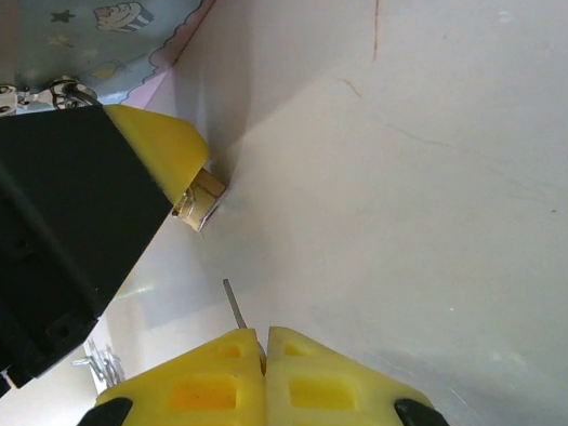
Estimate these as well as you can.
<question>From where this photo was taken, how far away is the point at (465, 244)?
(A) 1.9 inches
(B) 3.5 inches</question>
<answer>B</answer>
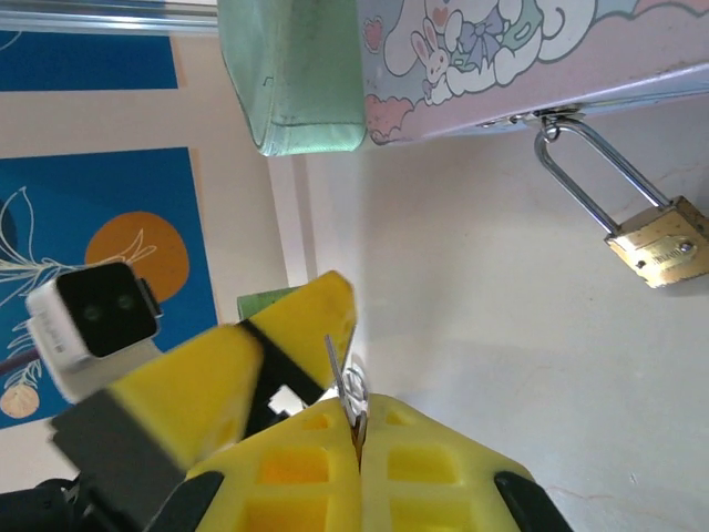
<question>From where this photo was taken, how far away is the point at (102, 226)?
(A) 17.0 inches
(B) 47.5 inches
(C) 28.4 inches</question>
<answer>C</answer>
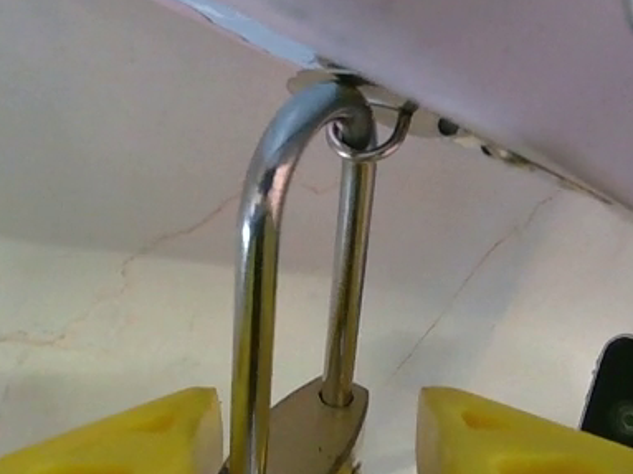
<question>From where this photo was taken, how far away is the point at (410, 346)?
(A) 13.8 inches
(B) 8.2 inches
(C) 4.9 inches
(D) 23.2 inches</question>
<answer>B</answer>
